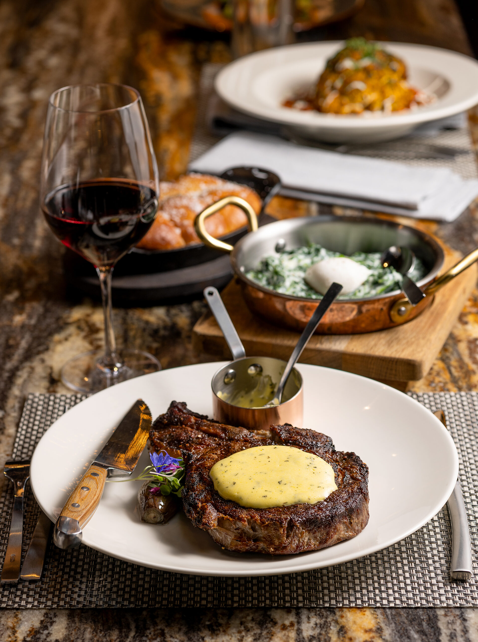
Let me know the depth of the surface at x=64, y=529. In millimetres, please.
Approximately 633 millimetres.

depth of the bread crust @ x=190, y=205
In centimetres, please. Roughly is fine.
Approximately 105 centimetres.

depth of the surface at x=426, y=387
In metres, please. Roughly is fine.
Approximately 0.87 metres.

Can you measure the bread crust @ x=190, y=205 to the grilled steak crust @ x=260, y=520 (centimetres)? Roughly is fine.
Approximately 48 centimetres.

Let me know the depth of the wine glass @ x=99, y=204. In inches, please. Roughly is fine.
Approximately 32 inches.

